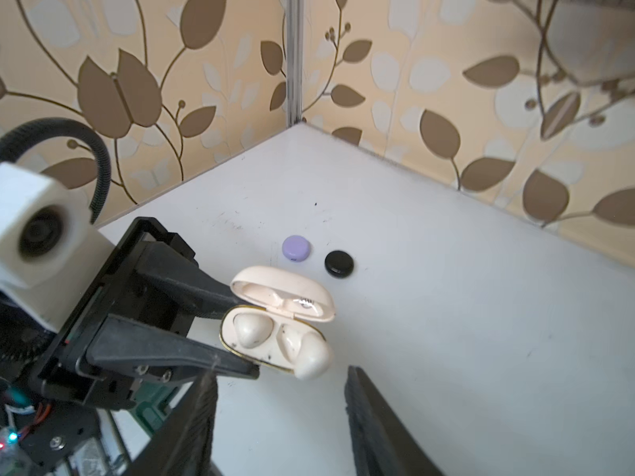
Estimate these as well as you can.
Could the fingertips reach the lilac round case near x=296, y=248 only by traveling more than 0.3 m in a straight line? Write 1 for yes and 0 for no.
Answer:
1
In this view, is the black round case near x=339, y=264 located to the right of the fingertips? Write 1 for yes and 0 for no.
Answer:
1
